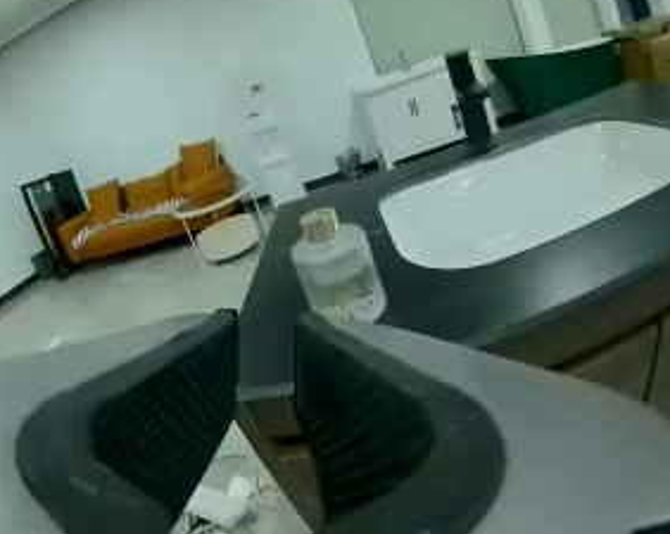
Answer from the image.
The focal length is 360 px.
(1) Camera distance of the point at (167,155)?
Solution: About 120.3 inches.
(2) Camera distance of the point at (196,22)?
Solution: About 97.3 inches.
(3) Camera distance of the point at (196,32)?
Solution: About 99.0 inches.
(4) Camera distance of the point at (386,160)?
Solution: About 105.3 inches.
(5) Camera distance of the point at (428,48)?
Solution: About 107.3 inches.
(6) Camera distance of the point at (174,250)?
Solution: About 120.4 inches.
